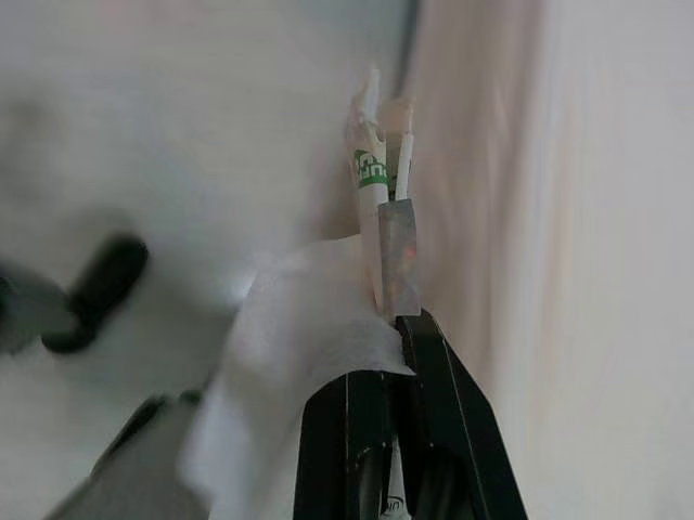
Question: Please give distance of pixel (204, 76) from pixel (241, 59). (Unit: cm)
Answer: Roughly 8.0 centimetres.

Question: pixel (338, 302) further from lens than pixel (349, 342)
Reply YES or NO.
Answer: YES.

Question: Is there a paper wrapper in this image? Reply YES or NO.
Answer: YES.

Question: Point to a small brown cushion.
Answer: Can't see any small brown cushion.

